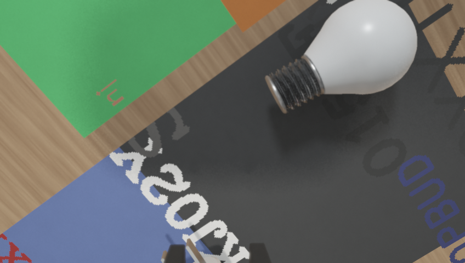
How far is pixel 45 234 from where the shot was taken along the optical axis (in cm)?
16.0

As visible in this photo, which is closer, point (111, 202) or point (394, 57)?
point (394, 57)

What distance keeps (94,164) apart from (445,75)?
16.2 cm

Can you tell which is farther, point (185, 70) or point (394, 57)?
point (185, 70)

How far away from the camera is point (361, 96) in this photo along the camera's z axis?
0.148 m

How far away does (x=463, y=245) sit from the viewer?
172mm

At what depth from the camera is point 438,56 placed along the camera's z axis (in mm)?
145

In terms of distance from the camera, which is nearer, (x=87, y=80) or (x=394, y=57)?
(x=394, y=57)

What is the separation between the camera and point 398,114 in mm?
151

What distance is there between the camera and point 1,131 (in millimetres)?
146

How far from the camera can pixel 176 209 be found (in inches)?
6.27

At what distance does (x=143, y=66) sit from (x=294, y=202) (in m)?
0.094

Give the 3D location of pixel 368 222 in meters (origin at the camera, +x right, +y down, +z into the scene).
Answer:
(0.067, 0.045, 0.166)

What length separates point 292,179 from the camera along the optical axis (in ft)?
0.518

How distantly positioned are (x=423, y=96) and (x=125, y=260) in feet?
0.527

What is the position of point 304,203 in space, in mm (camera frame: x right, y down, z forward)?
(35, 34, 161)

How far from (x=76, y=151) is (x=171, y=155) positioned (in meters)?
0.043
